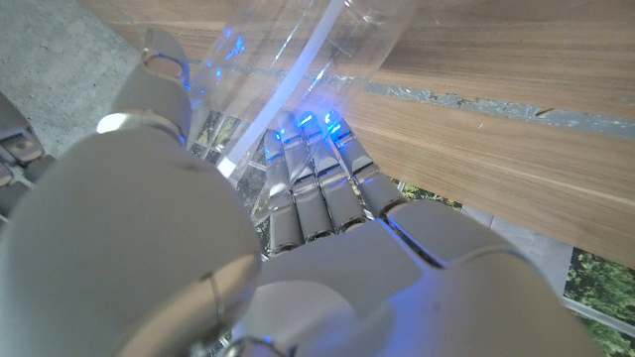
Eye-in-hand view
I'd like the distance from the camera to the spot at column 550, row 104. [cm] A rough figure will do.
Answer:
17
which one is more distant the spot at column 443, row 85 or the spot at column 558, row 282
Answer:
spot at column 558, row 282
What is the distance between the camera and the spot at column 432, row 85 in cm? A rough figure will do.
Answer:
21
Which one is more distant from the lens: the spot at column 52, row 63 or the spot at column 375, row 158?
Answer:
spot at column 52, row 63
Quick check: how far is the spot at column 517, row 71 from the spot at column 375, row 158 in cm? A rough figure will do.
Answer:
28
